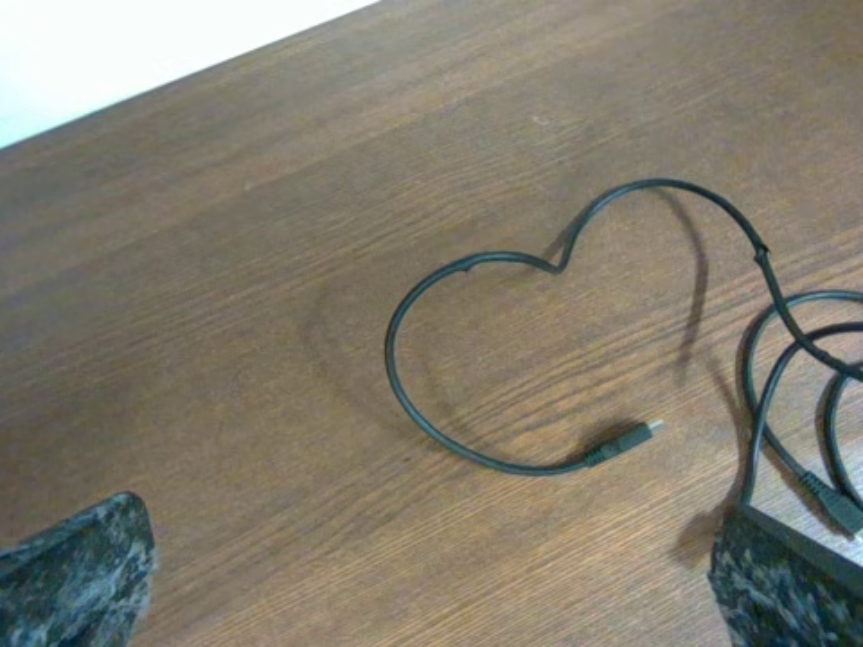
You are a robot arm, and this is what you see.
Left or right of the claw is the small plug near column 844, row 511? -> Right
